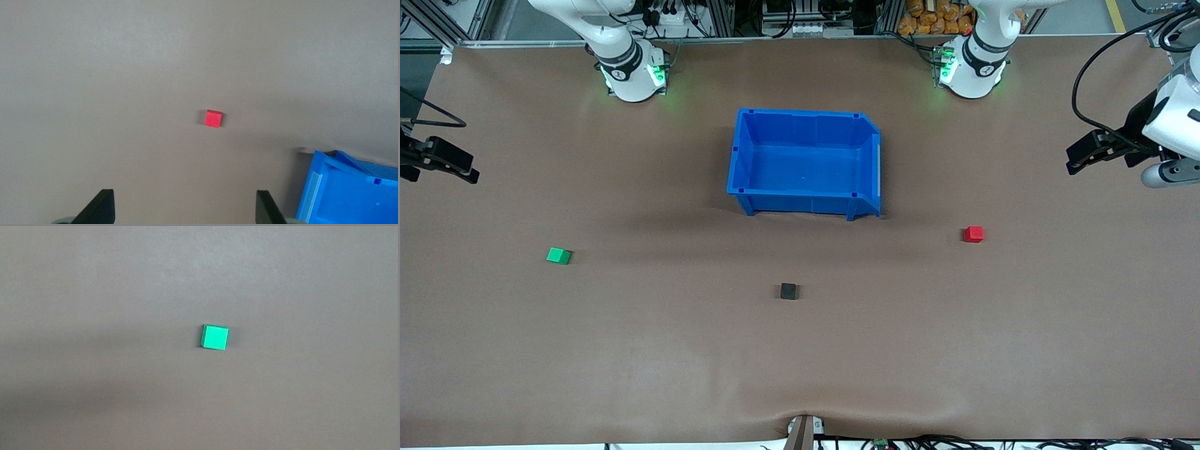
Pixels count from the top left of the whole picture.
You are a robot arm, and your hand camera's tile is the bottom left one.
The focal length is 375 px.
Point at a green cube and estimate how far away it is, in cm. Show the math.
Position in the image: (214, 338)
Endpoints: (202, 335), (227, 339)
Size in pixels = √((227 - 202)² + (339 - 335)²) = 25 px
Real size ≈ 4.0 cm
Depth = focal length × real size / size in pixels = 375 × 4.0 / 25 = 60.0 cm
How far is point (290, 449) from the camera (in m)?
0.662
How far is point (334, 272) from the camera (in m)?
0.621
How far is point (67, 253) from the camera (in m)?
0.606
